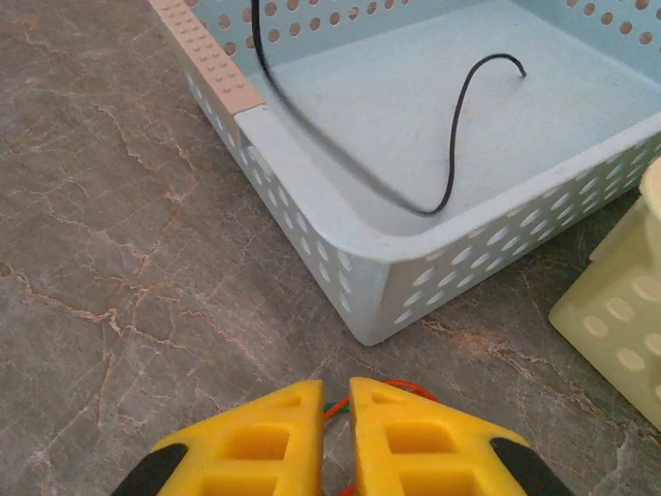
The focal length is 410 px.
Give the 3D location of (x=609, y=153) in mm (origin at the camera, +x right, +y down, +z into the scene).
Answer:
(74, -25, 108)

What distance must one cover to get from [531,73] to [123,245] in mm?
269

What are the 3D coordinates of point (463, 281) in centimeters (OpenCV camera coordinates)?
(4.8, 1.4, 15.2)

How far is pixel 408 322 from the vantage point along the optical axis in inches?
6.14

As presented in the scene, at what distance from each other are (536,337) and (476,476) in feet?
0.41

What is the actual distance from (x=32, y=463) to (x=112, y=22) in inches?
11.85

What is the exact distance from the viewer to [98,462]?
0.14 meters

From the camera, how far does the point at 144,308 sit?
170 mm

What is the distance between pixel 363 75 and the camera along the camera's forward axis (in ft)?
0.86

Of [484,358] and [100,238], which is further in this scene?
[100,238]

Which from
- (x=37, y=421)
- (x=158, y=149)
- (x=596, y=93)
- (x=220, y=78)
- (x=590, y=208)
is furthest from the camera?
(x=596, y=93)

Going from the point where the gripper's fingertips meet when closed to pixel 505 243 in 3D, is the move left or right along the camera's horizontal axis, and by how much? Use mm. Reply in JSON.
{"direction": "right", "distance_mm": 59}

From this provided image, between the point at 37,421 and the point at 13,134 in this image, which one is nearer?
the point at 37,421

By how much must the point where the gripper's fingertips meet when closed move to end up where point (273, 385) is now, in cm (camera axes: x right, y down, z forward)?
(-2.4, 1.9, 6.0)

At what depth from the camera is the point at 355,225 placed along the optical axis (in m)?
0.09

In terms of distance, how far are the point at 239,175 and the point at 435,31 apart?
191 mm

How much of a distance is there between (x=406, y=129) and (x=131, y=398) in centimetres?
19.0

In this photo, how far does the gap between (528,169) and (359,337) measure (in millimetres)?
137

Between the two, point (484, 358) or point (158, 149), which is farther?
point (158, 149)

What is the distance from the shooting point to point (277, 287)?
0.18 meters

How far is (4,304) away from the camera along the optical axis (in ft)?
0.56

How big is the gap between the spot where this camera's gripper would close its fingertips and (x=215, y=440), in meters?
0.03

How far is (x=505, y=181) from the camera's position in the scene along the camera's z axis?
0.21m

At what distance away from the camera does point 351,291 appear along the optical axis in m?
0.13

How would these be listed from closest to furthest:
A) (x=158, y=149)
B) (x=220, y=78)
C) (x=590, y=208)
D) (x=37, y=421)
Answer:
1. (x=220, y=78)
2. (x=37, y=421)
3. (x=590, y=208)
4. (x=158, y=149)

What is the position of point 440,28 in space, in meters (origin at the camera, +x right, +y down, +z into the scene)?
(0.079, -0.161, 0.298)

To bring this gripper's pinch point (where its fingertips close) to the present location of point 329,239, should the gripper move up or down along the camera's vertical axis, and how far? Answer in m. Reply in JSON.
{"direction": "up", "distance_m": 0.036}
